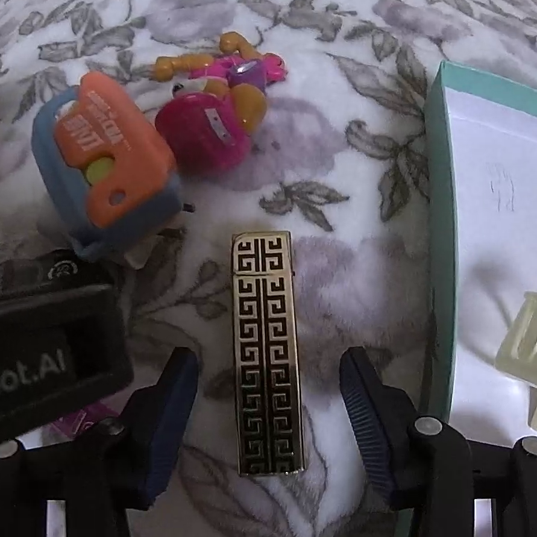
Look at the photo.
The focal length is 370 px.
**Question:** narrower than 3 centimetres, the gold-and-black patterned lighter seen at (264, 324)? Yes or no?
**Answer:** yes

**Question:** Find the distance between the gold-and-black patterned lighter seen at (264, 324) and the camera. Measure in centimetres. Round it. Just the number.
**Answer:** 11

